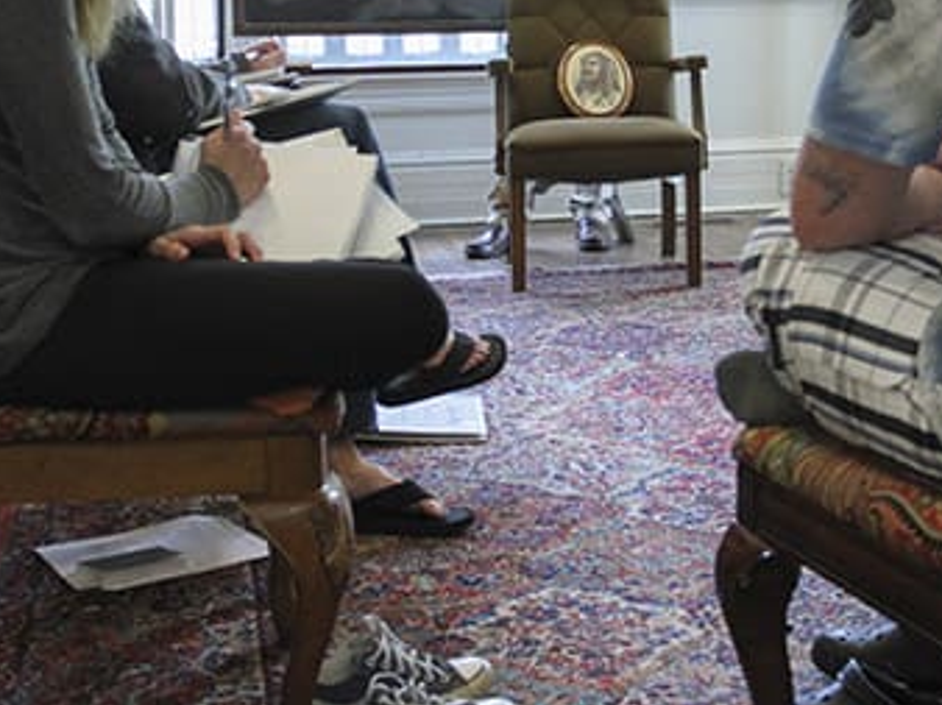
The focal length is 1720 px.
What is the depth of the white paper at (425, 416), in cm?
326.0
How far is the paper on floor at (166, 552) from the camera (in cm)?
249.8
